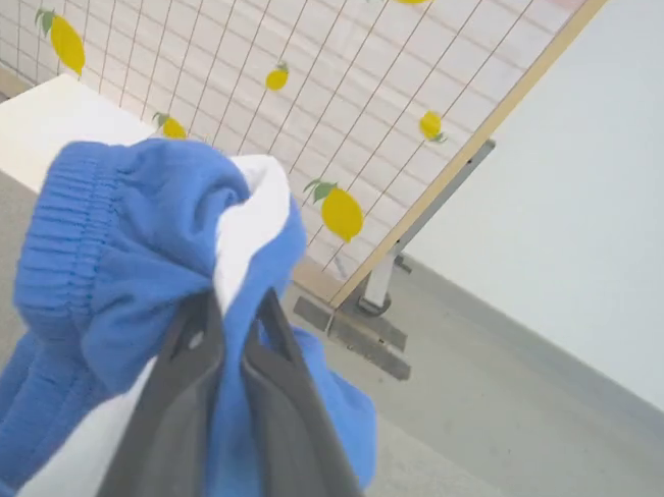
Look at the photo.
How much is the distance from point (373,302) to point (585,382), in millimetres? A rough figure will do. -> About 517 mm.
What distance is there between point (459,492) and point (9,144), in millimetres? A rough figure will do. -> It comes to 744 mm.
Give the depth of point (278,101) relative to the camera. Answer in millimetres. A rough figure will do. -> The depth is 792 mm.
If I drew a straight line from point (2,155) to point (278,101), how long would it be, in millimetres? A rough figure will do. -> Roughly 437 mm in a straight line.
